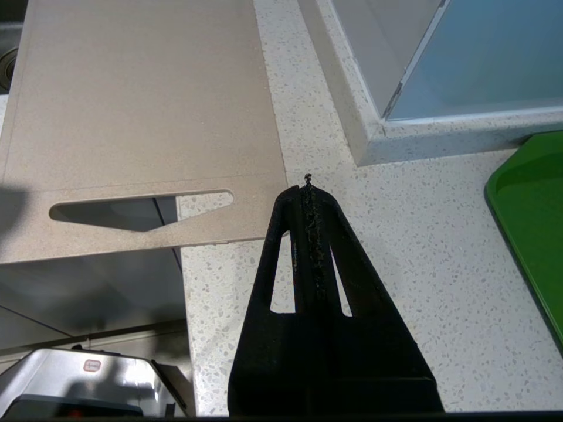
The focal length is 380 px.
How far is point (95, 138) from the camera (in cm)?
34.7
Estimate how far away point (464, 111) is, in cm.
34.0
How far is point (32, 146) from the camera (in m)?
0.34
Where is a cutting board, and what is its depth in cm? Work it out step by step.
Position in the image: (141, 118)
Endpoints: (2, 131), (276, 131)
Apparent size = 276 − 2 = 274 px
True size ≈ 25.3 cm
Distance = focal length × true size ÷ apparent size = 380 × 25.3 ÷ 274 = 35.1 cm
